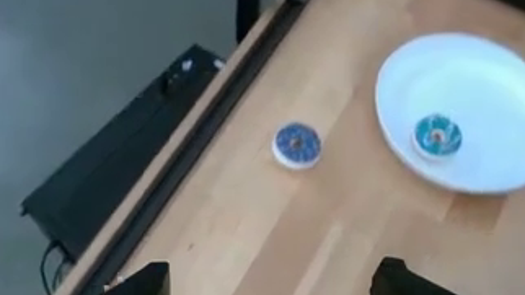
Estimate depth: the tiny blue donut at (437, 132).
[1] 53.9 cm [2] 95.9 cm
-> 1
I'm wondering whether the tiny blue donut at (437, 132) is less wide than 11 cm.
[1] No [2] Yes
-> 2
